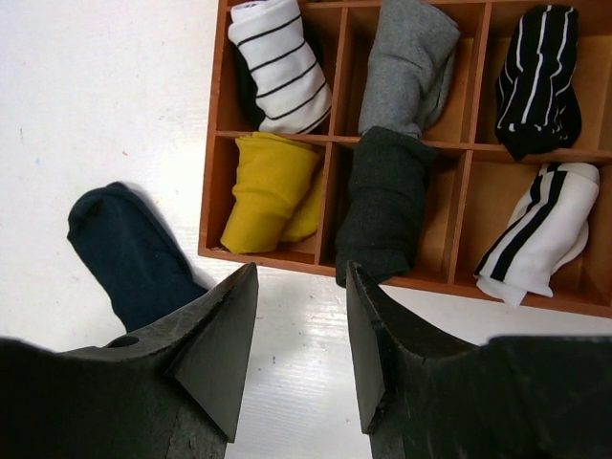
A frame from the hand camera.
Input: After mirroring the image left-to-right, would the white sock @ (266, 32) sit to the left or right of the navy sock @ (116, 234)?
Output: left
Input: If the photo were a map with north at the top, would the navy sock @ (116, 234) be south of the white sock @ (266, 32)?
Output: yes
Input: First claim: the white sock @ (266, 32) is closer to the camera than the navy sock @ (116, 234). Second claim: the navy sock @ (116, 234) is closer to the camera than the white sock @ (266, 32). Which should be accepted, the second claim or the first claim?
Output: the first claim
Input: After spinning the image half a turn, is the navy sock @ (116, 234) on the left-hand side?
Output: no
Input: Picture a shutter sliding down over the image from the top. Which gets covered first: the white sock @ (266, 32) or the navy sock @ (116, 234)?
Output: the white sock
